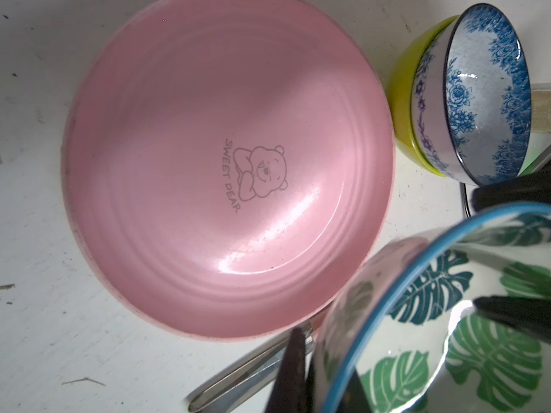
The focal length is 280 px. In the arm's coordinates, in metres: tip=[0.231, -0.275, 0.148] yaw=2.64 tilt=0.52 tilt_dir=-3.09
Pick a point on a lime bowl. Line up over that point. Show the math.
Lime bowl: pixel (404, 101)
Going straight down, the gripper lands at: (239, 228)
Error right in the image ≈ 0.112 m
Error up in the image ≈ 0.079 m
Image right, in the arm's axes = (cos(yaw), sin(yaw)) = (cos(2.64), sin(2.64)) = (-0.877, 0.481)
Image up, in the arm's axes = (-sin(yaw), cos(yaw)) = (-0.481, -0.877)
Move = error right × image right + error up × image up = 0.112 × (-0.877, 0.481) + 0.079 × (-0.481, -0.877) = (-0.136, -0.015) m
Goal = tip + move = (0.231, -0.275) + (-0.136, -0.015) = (0.095, -0.290) m
Distance to move = √((-0.136)² + (-0.015)²) = 0.137 m
Lined up already (within 0.02 m)? 0.137 ≥ 0.02, so no
